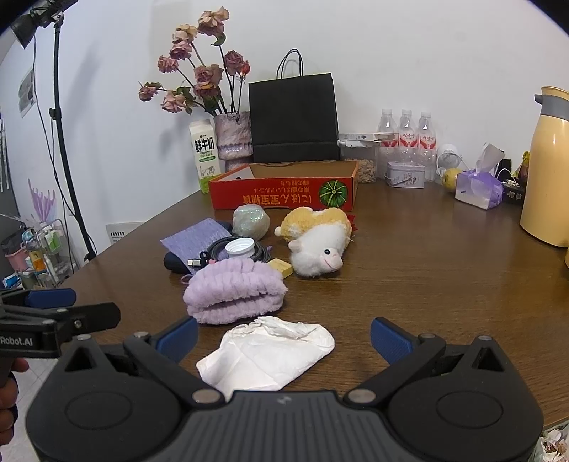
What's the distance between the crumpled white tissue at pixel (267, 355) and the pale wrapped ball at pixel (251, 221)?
9.4in
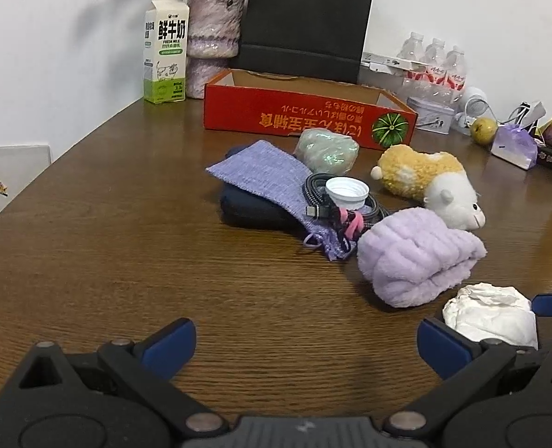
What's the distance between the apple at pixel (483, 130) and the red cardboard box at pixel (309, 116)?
18.6in
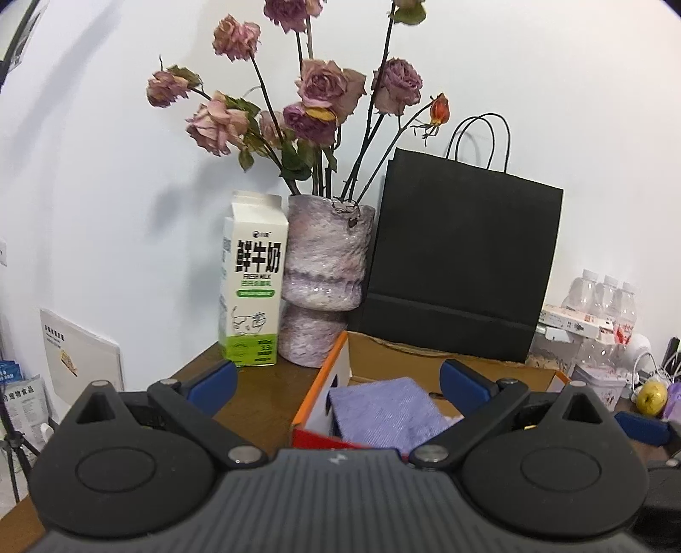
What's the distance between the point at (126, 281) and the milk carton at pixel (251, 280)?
17.1in
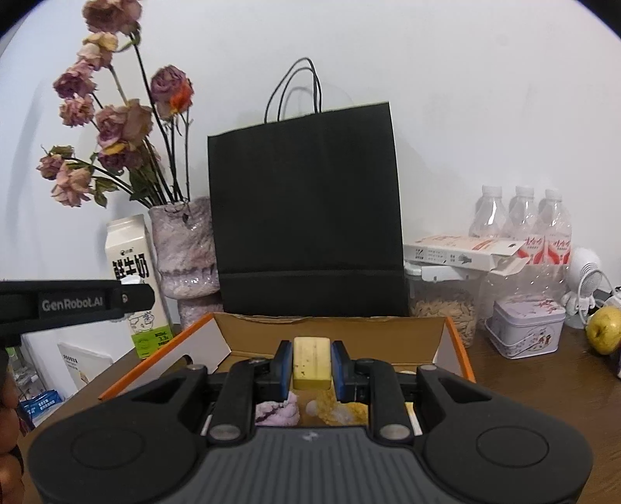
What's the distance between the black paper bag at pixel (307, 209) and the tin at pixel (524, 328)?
12.7in
